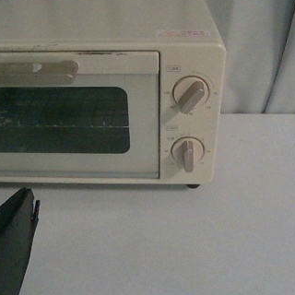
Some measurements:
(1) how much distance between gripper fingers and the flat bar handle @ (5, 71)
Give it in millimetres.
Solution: 291 mm
